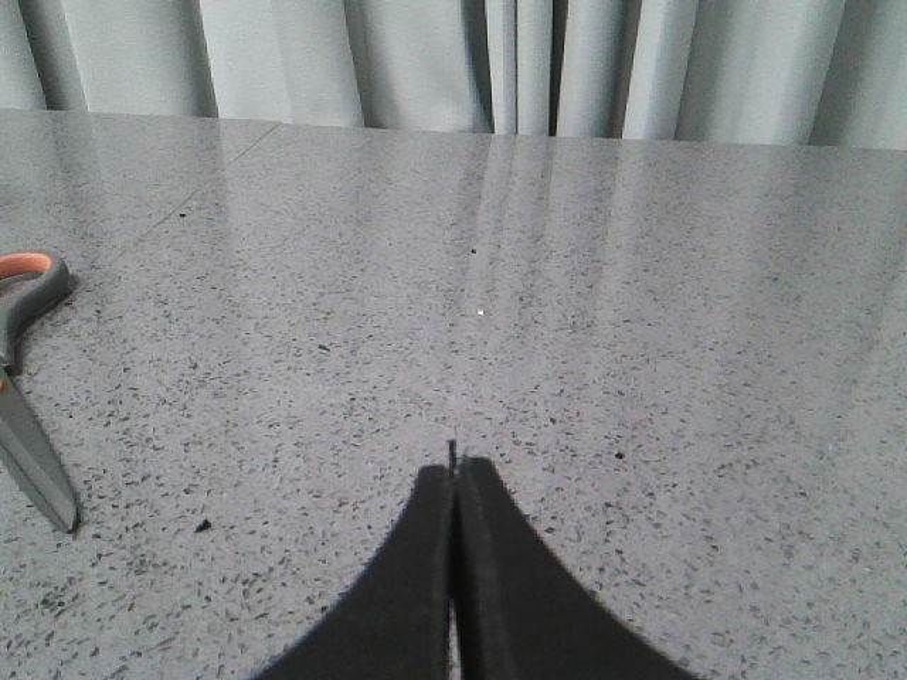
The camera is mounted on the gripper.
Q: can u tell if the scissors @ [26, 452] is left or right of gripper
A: left
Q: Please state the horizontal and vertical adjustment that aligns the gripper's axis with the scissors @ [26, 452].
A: 13.5 centimeters to the left; 4.3 centimeters down
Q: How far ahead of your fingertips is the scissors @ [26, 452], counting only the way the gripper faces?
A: roughly 9.5 centimeters
